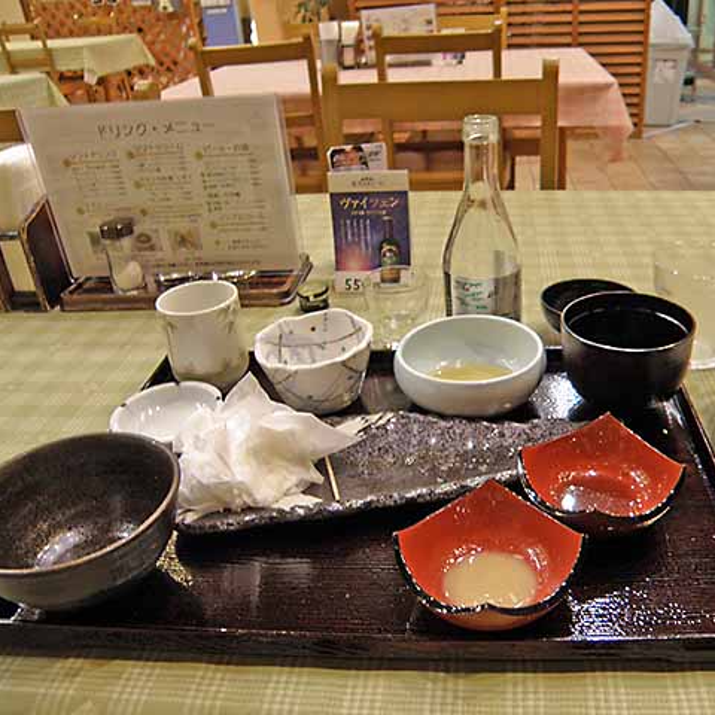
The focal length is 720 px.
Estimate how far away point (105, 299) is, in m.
0.853
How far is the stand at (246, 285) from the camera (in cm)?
86.9
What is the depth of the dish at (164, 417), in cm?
56.6
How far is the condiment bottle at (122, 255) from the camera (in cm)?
84.4
